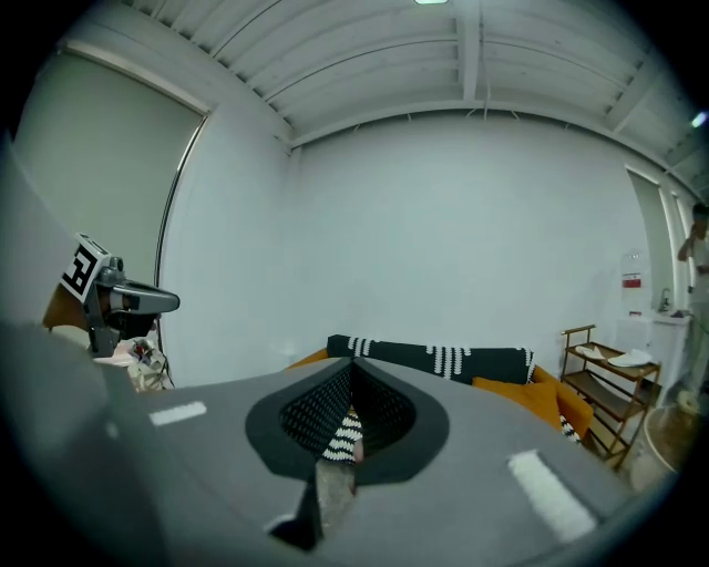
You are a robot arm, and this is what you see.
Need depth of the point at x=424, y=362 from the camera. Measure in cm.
~103.8 centimeters

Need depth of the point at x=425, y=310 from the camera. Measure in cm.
~114.3 centimeters

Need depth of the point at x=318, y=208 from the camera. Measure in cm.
~155.5 centimeters

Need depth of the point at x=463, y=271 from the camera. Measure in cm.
~105.8 centimeters

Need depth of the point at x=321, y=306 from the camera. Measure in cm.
~147.7 centimeters

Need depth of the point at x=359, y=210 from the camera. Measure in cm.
~138.8 centimeters

